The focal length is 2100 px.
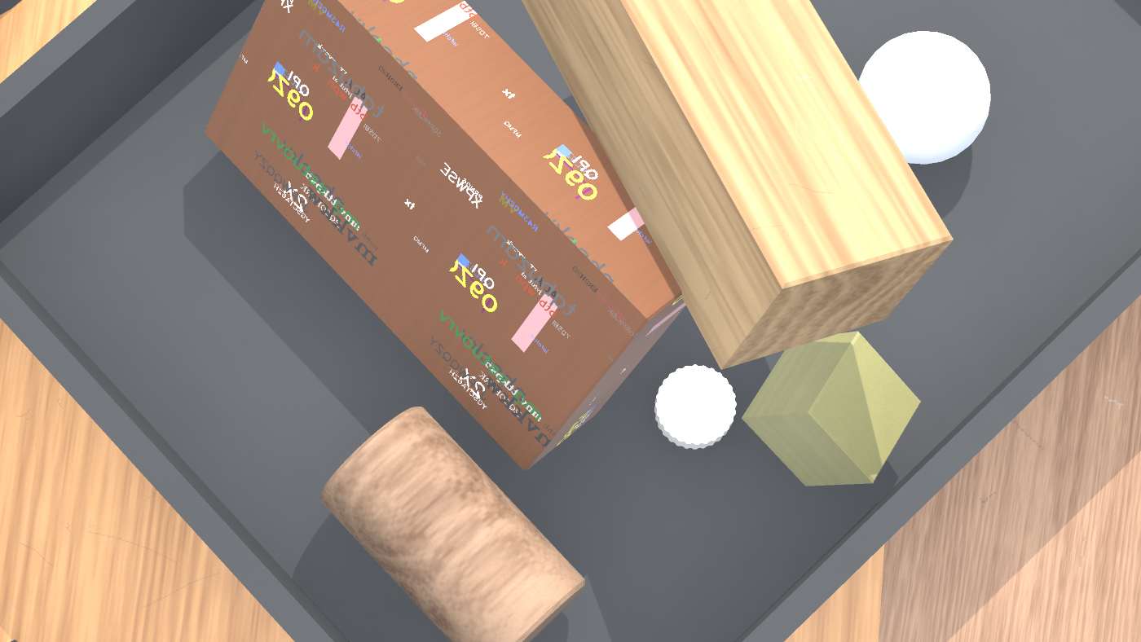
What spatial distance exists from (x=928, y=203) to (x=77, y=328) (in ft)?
0.99

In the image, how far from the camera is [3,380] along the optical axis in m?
0.73

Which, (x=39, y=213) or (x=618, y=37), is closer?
(x=618, y=37)

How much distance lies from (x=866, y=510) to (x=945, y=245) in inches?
5.04

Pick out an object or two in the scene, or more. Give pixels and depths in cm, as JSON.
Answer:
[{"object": "ball", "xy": [928, 94], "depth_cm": 70.3}, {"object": "cap", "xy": [695, 406], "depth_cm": 71.5}]

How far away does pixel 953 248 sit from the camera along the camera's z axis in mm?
739

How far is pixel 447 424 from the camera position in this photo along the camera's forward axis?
727 mm

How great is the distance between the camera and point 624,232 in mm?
647

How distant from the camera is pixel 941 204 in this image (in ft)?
2.43

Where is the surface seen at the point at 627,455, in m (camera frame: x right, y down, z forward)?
(0.020, 0.047, 0.724)

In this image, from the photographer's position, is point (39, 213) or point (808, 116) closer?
point (808, 116)

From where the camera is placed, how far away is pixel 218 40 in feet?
2.47

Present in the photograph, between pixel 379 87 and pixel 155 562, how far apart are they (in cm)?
18.8

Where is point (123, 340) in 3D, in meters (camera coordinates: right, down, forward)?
(-0.156, 0.007, 0.732)

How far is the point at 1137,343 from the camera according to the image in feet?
2.41

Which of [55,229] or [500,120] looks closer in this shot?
[500,120]

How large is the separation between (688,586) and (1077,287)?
0.567 feet

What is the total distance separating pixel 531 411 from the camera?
68.4 centimetres
